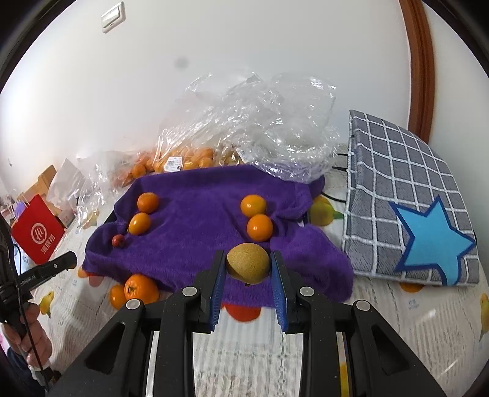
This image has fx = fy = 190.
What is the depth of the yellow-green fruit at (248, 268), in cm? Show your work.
Actual span ≈ 2.5 cm
Edge pixels: (248, 242), (248, 284)
Span in the image = 284 − 242 = 42 px
Depth = focal length × actual span ÷ span in the image = 190 × 2.5 ÷ 42 = 11.3 cm
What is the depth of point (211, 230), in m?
0.26
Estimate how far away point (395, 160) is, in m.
0.24
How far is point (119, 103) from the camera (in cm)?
40.2
